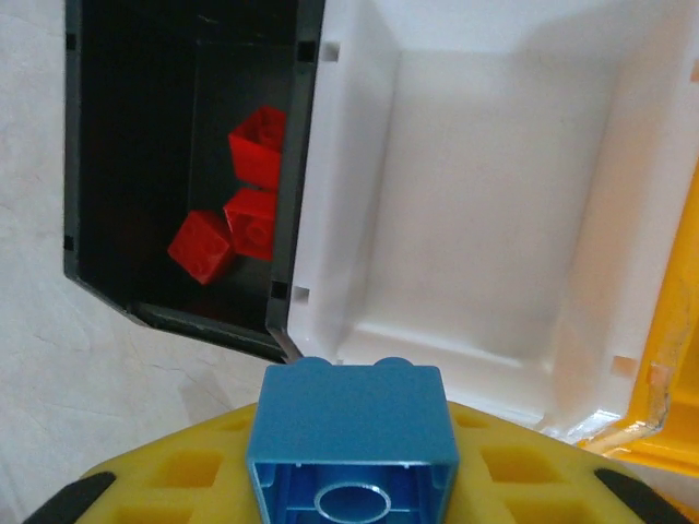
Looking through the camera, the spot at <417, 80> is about 0.210 m away.
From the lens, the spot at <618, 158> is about 0.169 m away.
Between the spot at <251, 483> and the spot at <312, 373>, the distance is 0.020 m.
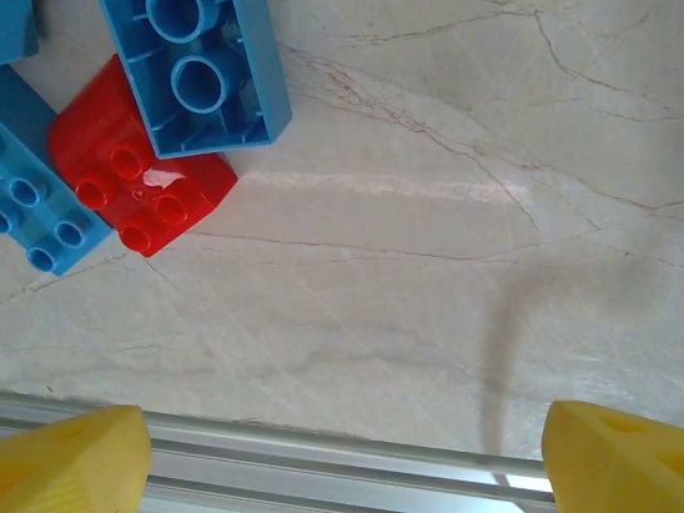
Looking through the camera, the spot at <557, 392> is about 0.175 m away.
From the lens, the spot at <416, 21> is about 0.117 m away.
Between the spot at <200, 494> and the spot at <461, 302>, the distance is 0.174 m.
